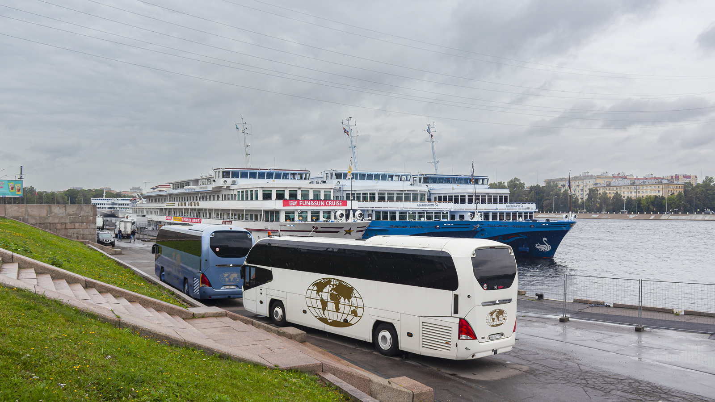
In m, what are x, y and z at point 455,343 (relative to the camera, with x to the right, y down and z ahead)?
(2.17, 3.14, 9.66)

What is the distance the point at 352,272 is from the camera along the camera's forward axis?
12.0 m

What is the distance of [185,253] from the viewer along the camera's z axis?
1905cm

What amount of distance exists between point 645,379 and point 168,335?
388 inches

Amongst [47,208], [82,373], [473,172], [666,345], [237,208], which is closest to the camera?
[82,373]

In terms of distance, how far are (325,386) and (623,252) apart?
6367cm

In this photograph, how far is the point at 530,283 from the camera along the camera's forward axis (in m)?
33.8

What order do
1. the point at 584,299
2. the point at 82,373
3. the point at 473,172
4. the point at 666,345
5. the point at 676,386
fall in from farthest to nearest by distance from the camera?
1. the point at 473,172
2. the point at 584,299
3. the point at 666,345
4. the point at 676,386
5. the point at 82,373

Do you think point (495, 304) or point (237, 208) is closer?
point (495, 304)

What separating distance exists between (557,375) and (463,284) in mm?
2891

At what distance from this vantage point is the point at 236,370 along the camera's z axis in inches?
291

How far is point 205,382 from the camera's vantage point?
640 centimetres

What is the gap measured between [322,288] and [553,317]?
358 inches

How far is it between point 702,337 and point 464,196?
42.0 meters

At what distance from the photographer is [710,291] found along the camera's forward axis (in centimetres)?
3092

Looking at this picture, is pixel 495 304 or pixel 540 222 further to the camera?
pixel 540 222

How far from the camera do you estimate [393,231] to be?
45688 millimetres

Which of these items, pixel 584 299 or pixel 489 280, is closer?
pixel 489 280

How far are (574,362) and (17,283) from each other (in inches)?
494

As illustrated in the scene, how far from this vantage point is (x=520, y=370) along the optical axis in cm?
1005

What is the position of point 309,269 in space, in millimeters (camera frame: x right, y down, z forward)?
(-1464, 2071, 13219)

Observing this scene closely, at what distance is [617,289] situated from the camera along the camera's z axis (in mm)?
32969

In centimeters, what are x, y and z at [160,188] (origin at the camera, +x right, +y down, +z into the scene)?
(-3448, -223, 7669)
